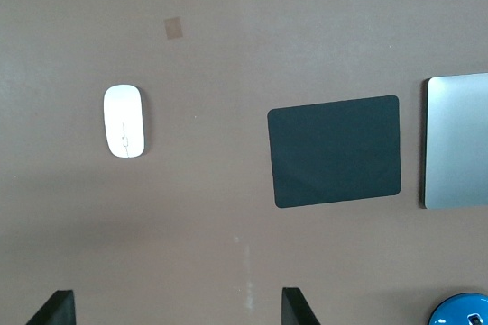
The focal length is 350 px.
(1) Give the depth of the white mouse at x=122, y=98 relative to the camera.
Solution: I'd say 53.5cm.
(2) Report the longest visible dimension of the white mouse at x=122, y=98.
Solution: It comes to about 11.3cm.
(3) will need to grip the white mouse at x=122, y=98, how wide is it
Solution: Close to 5.8cm.
